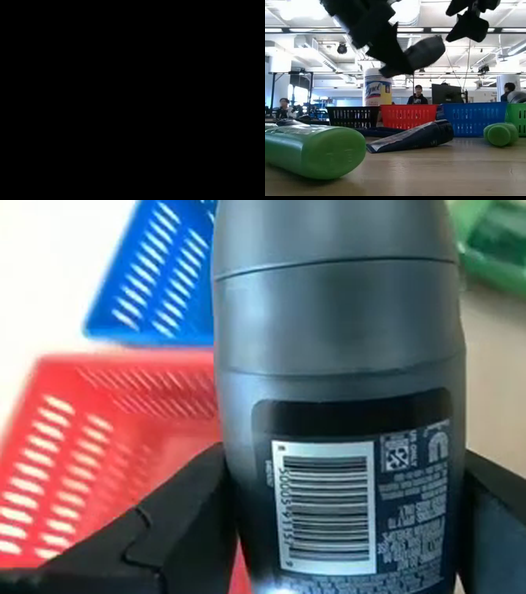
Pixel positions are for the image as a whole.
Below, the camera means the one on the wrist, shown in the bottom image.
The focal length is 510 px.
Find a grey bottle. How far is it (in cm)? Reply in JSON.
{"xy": [336, 357], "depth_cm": 7.3}
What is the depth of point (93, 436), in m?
0.27
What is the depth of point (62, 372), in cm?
25.2
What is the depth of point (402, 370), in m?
0.07
